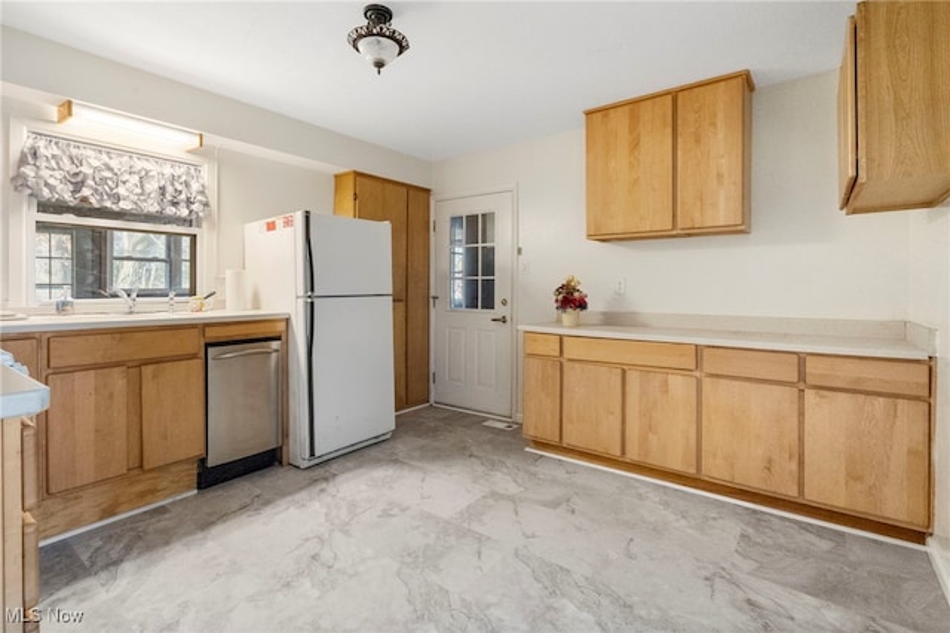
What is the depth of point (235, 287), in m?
3.266
